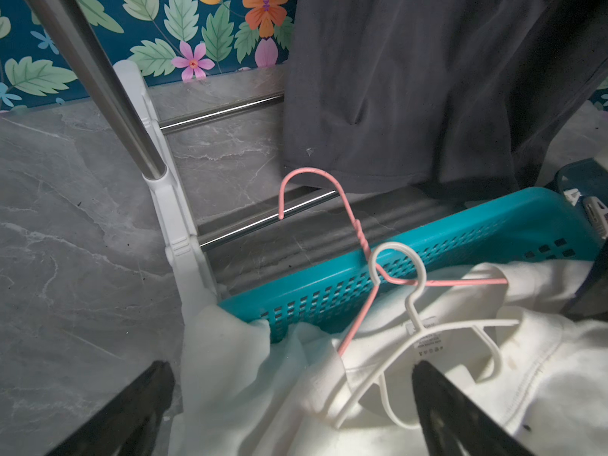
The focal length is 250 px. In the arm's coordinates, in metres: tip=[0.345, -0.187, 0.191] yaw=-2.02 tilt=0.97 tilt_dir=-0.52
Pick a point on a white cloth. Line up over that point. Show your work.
White cloth: at (266, 395)
Where the gripper would land: (283, 375)
Error right in the image ≈ -0.010 m
Error up in the image ≈ -0.009 m
Image right, in the arm's axes = (cos(yaw), sin(yaw)) = (cos(-2.02), sin(-2.02)) = (-0.434, -0.901)
Image up, in the arm's axes = (-sin(yaw), cos(yaw)) = (0.901, -0.434)
Move = error right × image right + error up × image up = -0.010 × (-0.434, -0.901) + (-0.009) × (0.901, -0.434) = (-0.004, 0.013) m
Goal = tip + move = (0.345, -0.187) + (-0.004, 0.013) = (0.341, -0.174) m
Length of the move = √((-0.004)² + 0.013²) = 0.014 m
Lined up before moving (within 0.02 m)? 0.014 < 0.02, so yes
